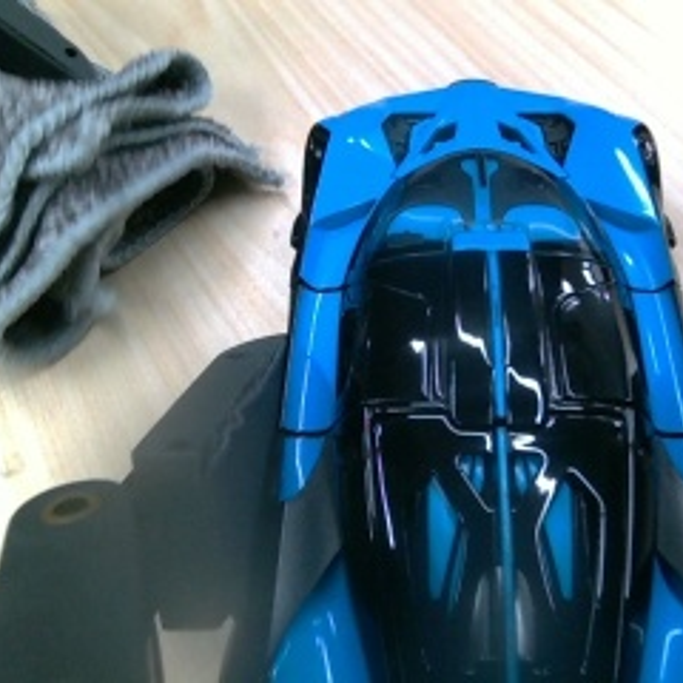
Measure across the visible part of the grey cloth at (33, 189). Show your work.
Actual size ~ 6.5 cm
Endpoints: (0, 358), (55, 84)
Size in the image = sqrt((55 - 0)**2 + (358 - 84)**2) = 279 px
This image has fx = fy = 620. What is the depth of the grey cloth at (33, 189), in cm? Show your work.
Distance = focal length * actual size / size in the image = 620 * 6.5 / 279 = 14.4 cm
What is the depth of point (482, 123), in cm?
10.6
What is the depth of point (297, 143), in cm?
18.8
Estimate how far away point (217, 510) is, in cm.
6.5
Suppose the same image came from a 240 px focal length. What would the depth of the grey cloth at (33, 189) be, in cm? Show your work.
Distance = focal length * actual size / size in the image = 240 * 6.5 / 279 = 5.6 cm
